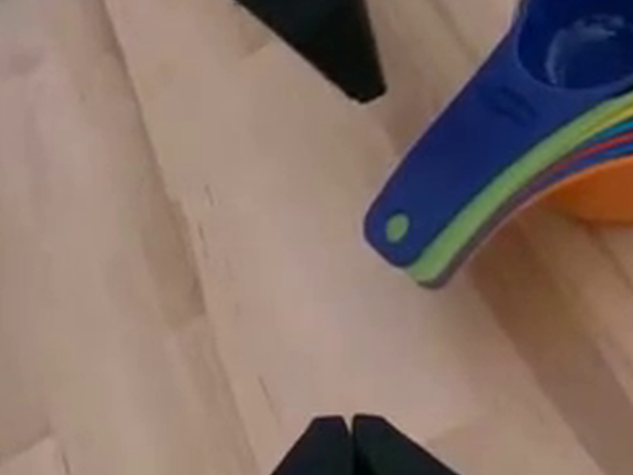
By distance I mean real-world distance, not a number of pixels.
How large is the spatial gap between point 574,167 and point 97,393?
23.5 cm

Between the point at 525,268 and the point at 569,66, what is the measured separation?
80 millimetres

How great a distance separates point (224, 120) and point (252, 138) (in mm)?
24

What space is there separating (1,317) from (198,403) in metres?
0.139

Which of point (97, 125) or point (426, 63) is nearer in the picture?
point (426, 63)

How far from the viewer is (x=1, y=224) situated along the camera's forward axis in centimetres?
47.6

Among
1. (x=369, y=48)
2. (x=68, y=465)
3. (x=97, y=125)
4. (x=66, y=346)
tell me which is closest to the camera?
(x=369, y=48)

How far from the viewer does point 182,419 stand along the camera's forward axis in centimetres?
36.5

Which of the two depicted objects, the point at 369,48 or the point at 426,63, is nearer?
the point at 369,48

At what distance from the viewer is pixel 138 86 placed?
19.29 inches

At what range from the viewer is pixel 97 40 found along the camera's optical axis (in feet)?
1.730

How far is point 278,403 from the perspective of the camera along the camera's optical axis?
1.155ft

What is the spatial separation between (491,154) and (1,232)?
300mm

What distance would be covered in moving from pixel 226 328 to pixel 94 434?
78 mm

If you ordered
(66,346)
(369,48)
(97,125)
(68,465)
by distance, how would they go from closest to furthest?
(369,48)
(68,465)
(66,346)
(97,125)

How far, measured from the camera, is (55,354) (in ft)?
1.352

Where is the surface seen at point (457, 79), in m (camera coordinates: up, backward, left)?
(0.073, -0.405, -0.065)

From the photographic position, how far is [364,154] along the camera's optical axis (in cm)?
40.3

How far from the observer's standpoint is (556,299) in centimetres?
33.1

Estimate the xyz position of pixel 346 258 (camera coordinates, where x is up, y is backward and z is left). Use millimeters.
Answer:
(-10, -377, -13)

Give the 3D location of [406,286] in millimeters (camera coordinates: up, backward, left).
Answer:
(-21, -358, -37)

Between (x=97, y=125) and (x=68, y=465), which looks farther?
(x=97, y=125)

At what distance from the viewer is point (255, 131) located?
43.7cm
